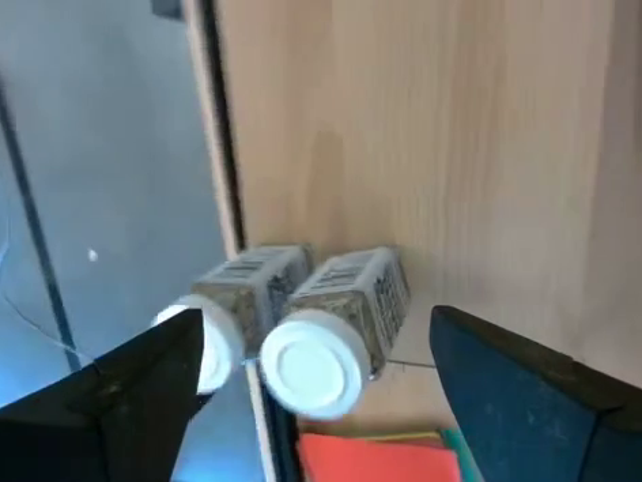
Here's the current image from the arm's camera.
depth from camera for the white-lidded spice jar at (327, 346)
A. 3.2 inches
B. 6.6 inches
B
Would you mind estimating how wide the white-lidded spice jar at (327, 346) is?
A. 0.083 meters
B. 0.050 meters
B
